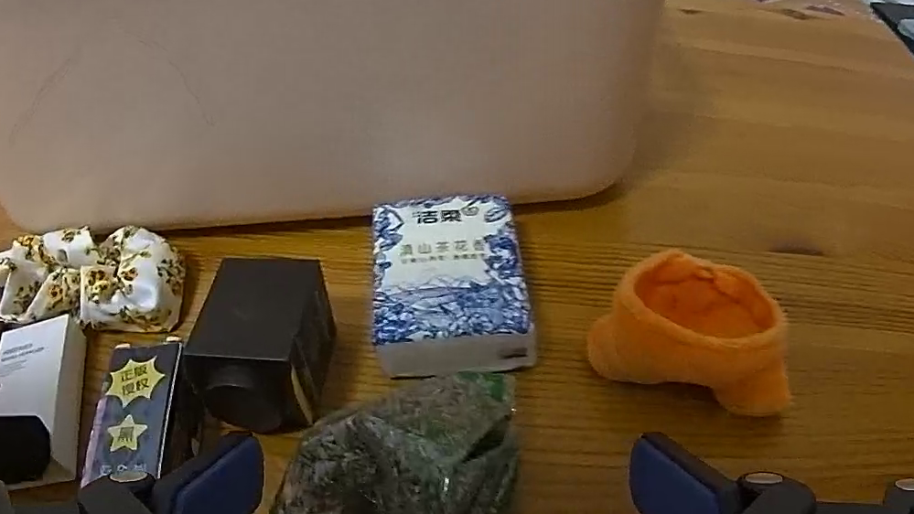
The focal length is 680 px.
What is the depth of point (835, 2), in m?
0.447
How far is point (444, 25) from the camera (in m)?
0.193
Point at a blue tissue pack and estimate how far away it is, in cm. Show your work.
Position in the image: (452, 283)
Opposite edges: (373, 291), (525, 281)
Apparent size = √((525 − 373)² + (291 − 281)²) = 152 px
Real size ≈ 4.6 cm
Depth = focal length × real size ÷ apparent size = 680 × 4.6 ÷ 152 = 20.6 cm
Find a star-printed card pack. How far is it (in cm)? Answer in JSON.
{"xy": [136, 415], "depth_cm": 17.2}
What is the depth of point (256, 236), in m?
0.258
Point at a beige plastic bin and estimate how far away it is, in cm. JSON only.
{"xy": [296, 45], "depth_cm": 19.4}
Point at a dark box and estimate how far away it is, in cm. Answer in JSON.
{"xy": [264, 342], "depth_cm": 17.8}
